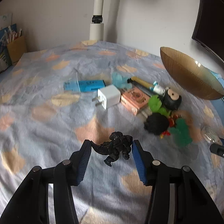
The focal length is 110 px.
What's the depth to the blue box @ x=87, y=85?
18.4 centimetres
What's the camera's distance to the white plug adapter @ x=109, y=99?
15.7 centimetres
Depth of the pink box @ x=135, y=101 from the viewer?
16.4 centimetres
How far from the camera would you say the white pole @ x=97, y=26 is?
24.3 centimetres
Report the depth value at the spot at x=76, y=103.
17.1 centimetres
